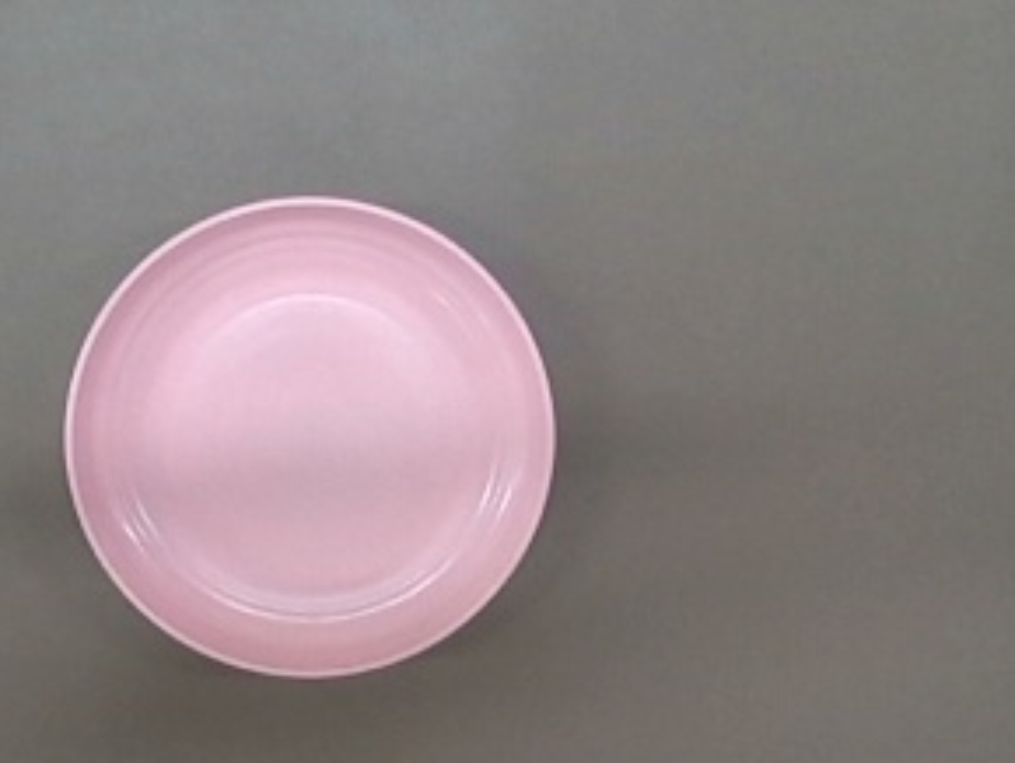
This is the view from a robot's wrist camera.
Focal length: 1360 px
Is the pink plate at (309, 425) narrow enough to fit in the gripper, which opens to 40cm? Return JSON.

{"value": true}

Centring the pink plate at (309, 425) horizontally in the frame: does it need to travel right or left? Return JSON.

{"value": "right"}

